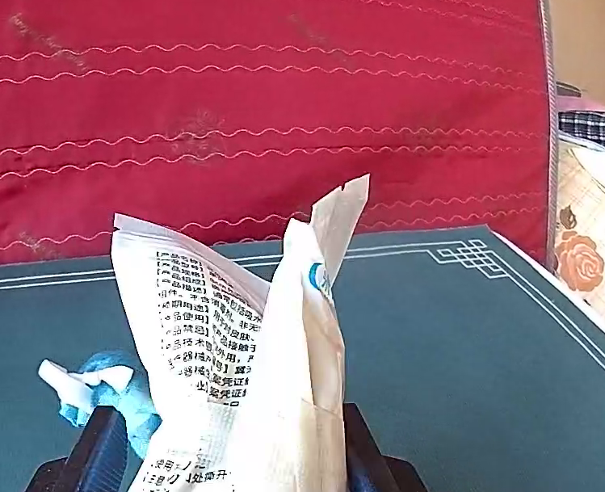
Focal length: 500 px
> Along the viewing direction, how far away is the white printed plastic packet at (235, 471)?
7.5 centimeters.
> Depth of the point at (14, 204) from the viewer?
The camera is 45.8 centimeters from the point at (14, 204).
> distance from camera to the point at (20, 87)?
Looks like 43.2 centimeters.
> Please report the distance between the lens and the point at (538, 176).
78.1 centimeters or so.
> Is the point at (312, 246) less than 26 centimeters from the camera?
Yes.
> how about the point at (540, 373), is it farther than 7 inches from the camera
Yes.
